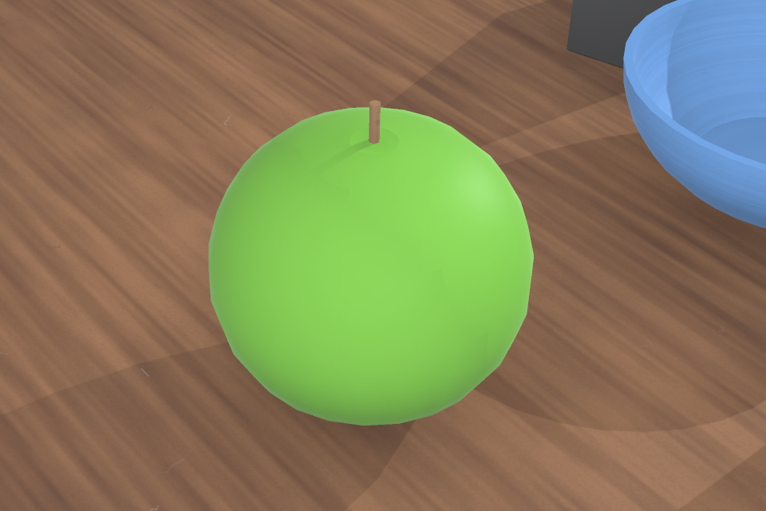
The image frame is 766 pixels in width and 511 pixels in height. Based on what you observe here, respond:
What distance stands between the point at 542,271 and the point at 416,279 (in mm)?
105

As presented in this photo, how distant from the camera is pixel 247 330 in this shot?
31.0 centimetres

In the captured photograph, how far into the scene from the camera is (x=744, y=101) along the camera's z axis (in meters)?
0.46

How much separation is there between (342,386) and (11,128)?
0.636 ft

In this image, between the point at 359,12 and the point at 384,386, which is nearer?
the point at 384,386

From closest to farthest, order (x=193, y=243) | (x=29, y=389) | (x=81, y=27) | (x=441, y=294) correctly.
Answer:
1. (x=441, y=294)
2. (x=29, y=389)
3. (x=193, y=243)
4. (x=81, y=27)

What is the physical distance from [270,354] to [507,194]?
0.07 metres

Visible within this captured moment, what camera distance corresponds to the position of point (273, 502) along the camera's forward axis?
0.32 metres

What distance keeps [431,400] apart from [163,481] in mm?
69

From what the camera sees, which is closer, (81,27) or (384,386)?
(384,386)

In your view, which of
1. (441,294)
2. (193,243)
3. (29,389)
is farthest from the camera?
(193,243)

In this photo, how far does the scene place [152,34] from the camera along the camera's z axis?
49.7 centimetres

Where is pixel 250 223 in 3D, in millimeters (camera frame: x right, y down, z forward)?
(-30, -7, 307)

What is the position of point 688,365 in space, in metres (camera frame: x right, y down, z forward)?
(0.083, 0.030, 0.363)

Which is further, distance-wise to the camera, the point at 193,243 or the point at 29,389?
the point at 193,243

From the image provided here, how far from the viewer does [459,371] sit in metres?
0.31

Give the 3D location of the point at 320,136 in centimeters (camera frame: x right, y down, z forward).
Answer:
(-1.5, -2.8, 31.5)

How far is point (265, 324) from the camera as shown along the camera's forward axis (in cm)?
30.5

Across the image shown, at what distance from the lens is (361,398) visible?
0.31 metres

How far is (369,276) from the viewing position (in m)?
0.29

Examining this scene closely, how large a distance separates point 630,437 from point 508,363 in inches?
1.56

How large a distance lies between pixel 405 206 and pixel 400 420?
5.5cm

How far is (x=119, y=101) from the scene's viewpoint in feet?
1.51
